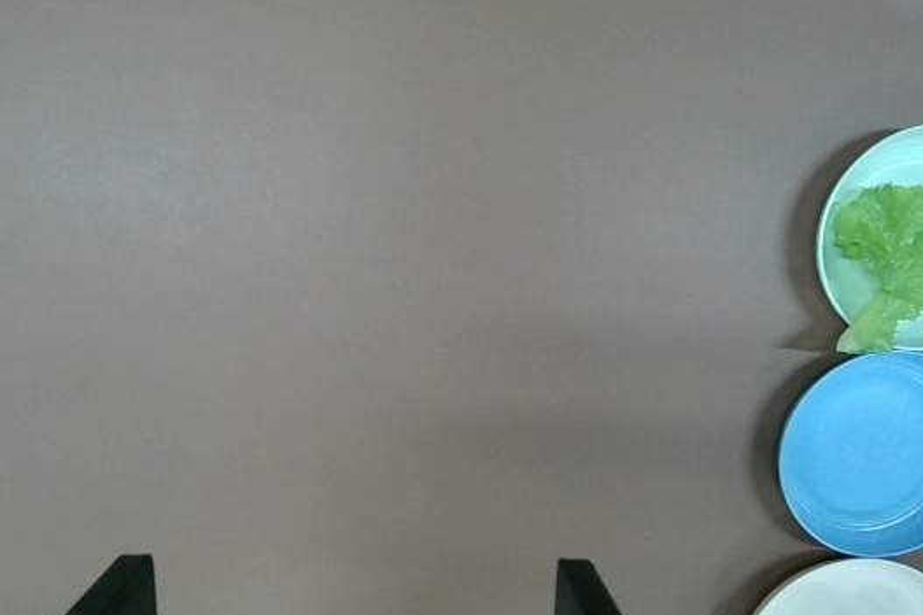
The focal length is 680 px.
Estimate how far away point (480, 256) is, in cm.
61.0
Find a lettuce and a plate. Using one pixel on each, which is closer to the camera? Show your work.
Lettuce: at (892, 228), depth ≈ 58.8 cm
Plate: at (885, 612), depth ≈ 65.8 cm
Comparison: 58.8 < 65.8
Answer: lettuce
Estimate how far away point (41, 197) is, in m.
0.595
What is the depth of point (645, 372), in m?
0.627
